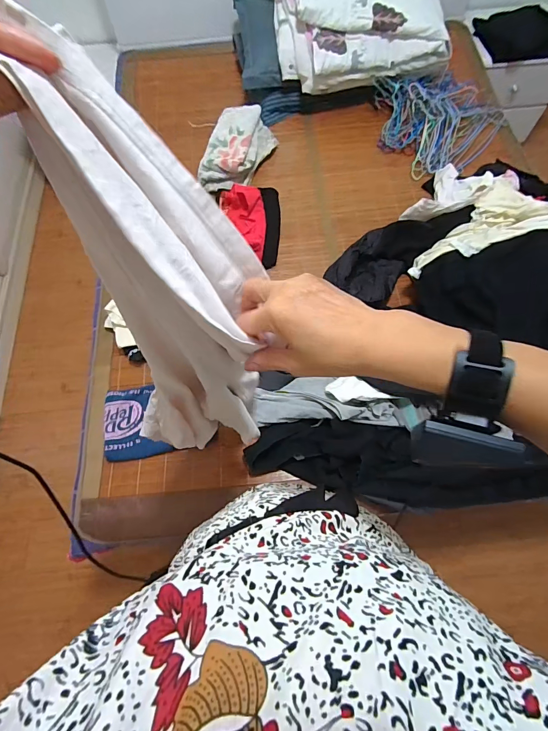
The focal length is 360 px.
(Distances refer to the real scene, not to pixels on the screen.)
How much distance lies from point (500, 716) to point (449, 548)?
1326 mm

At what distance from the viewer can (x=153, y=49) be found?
156.3 centimetres

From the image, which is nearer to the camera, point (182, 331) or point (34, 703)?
point (34, 703)

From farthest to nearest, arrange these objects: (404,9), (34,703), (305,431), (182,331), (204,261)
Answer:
(404,9), (305,431), (182,331), (204,261), (34,703)

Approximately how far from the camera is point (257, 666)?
19.7 cm

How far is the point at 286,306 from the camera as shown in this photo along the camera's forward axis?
278 millimetres

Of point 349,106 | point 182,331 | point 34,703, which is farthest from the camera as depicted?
point 349,106

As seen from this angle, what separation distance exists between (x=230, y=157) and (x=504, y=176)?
2.829 ft

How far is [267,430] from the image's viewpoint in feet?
2.927

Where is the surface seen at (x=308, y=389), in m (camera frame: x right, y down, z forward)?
(0.090, 0.063, 0.932)

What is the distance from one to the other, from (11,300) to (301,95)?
1.479 m

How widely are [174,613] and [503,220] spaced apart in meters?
1.176

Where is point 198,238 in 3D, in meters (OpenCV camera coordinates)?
(-0.059, -0.101, 0.286)

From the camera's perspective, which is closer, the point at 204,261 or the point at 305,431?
the point at 204,261

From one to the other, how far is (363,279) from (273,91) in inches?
34.18

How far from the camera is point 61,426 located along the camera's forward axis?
148.4 cm

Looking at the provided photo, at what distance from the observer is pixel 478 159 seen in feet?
4.156

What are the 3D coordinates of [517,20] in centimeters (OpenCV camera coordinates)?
(103.5, -146.5, 153.3)

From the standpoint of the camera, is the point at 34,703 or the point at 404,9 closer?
the point at 34,703

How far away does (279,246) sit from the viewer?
1170 millimetres

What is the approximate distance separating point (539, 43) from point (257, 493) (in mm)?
2181

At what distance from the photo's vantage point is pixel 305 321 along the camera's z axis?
0.892 ft

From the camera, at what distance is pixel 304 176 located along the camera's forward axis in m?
1.297
